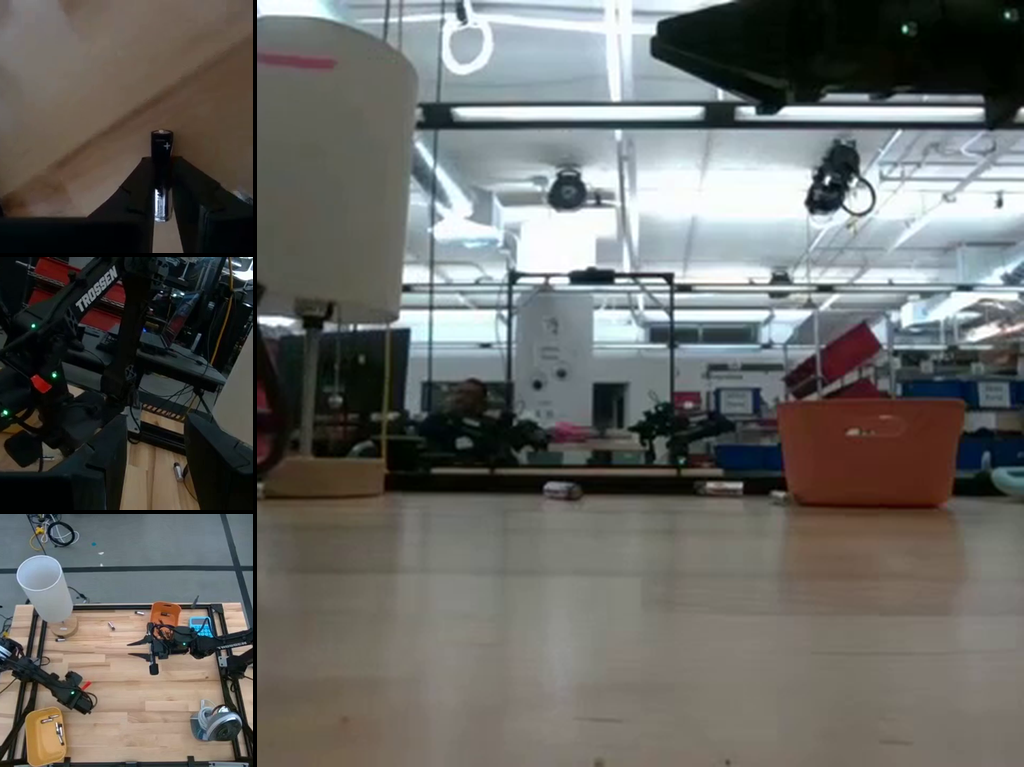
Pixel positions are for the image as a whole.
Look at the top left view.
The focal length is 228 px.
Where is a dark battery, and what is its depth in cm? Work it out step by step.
Position in the image: (161, 143)
Edges: (162, 129), (162, 221)
Size in the image = 221 - 129 = 92 px
Actual size ≈ 4.4 cm
Distance = focal length · actual size / size in the image = 228 · 4.4 / 92 = 10.9 cm
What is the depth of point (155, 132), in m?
0.107
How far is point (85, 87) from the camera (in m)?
0.126
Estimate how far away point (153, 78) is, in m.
0.109
